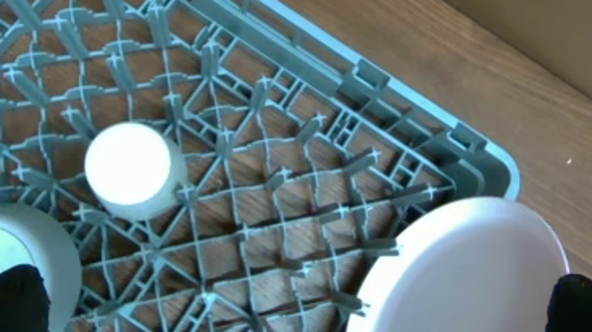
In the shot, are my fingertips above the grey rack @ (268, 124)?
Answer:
No.
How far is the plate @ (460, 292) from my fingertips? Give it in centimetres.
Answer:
33.5 cm in a straight line.
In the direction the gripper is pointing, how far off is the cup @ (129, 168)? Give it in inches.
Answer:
9.2 in.
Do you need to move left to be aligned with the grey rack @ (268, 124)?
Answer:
yes
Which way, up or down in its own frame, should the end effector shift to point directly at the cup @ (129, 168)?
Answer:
To aim directly at the cup @ (129, 168), the end effector must shift, in its own frame, down.
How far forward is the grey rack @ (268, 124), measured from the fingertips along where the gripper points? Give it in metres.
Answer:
0.366 m more.
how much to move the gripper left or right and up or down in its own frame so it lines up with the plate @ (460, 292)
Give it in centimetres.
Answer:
The gripper should go 12.0 cm right and 22.2 cm down.
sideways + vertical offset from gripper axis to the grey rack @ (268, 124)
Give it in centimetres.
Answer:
You'd move 3.0 cm left and 15.8 cm down.
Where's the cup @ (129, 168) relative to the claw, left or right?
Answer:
From what I can see, left.
